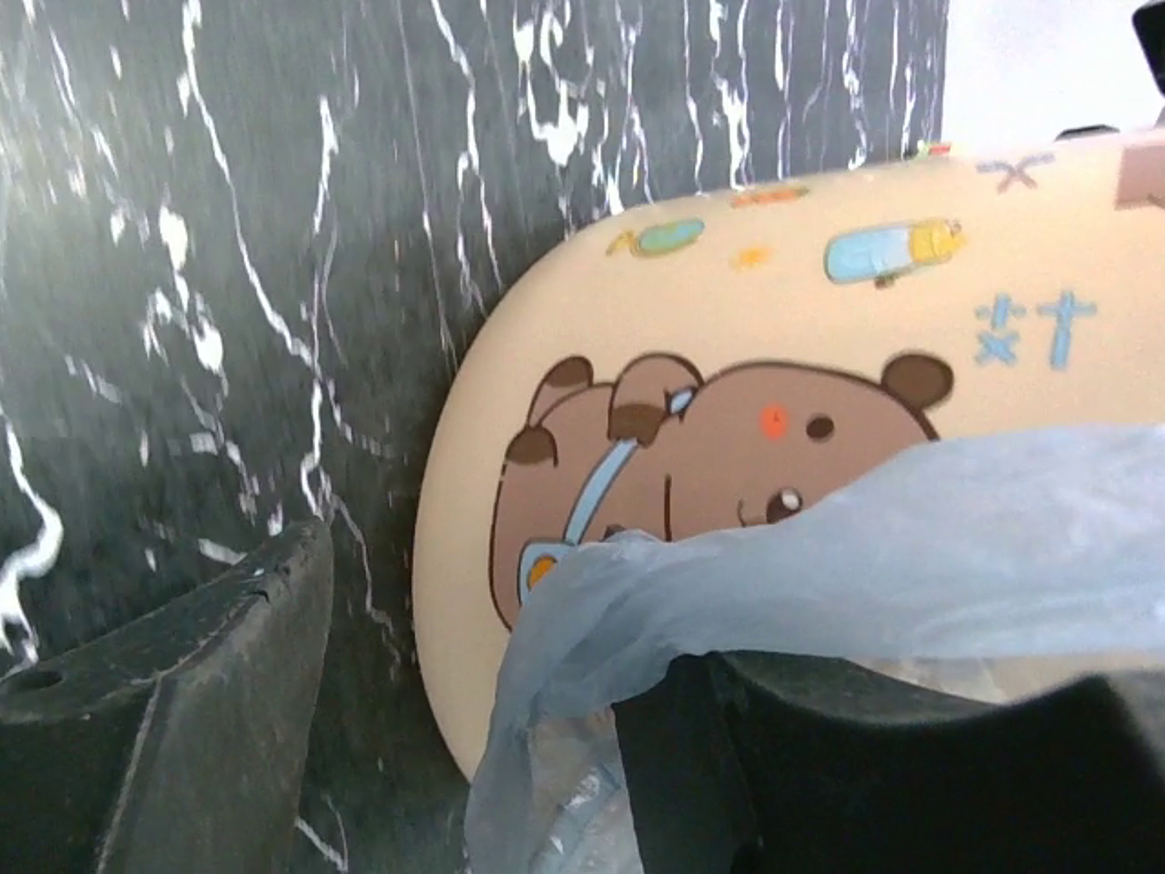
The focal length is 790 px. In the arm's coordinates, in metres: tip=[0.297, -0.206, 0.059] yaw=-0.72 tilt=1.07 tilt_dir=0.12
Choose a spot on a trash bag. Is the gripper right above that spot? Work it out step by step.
Trash bag: pixel (1036, 545)
Spot straight below the gripper: (461, 538)
Gap right in the picture ≈ 0.007 m
Gap up in the picture ≈ 0.014 m
Picture right, in the arm's axes = (cos(yaw), sin(yaw)) = (cos(-0.72), sin(-0.72)) = (0.752, -0.659)
Picture up, in the arm's axes = (-sin(yaw), cos(yaw)) = (0.659, 0.752)
Move = gap right × picture right + gap up × picture up = 0.007 × (0.752, -0.659) + 0.014 × (0.659, 0.752) = (0.014, 0.006) m
Goal = tip + move = (0.297, -0.206) + (0.014, 0.006) = (0.311, -0.200) m
Length of the move = √(0.014² + 0.006²) = 0.015 m
Lined up (within 0.02 m)? 0.015 < 0.02, so yes
